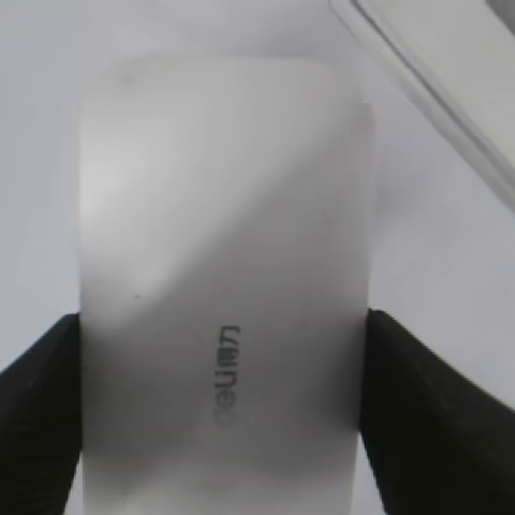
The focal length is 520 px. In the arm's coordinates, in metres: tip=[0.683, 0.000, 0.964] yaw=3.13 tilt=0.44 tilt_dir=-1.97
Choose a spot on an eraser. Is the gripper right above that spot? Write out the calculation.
Eraser: at (222, 321)
Spot straight below the gripper: (222, 348)
Offset right in the picture ≈ -0.004 m
Offset up in the picture ≈ 0.009 m
Picture right, in the arm's axes = (cos(yaw), sin(yaw)) = (cos(3.13), sin(3.13)) = (-1.000, 0.012)
Picture up, in the arm's axes = (-sin(yaw), cos(yaw)) = (-0.012, -1.000)
Move = offset right × picture right + offset up × picture up = -0.004 × (-1.000, 0.012) + 0.009 × (-0.012, -1.000) = (0.004, -0.009) m
New position = tip + move = (0.683, 0.000) + (0.004, -0.009) = (0.687, -0.009) m
Length of the move = √(0.004² + (-0.009)²) = 0.010 m
Lined up (within 0.02 m)? 0.010 < 0.02, so yes
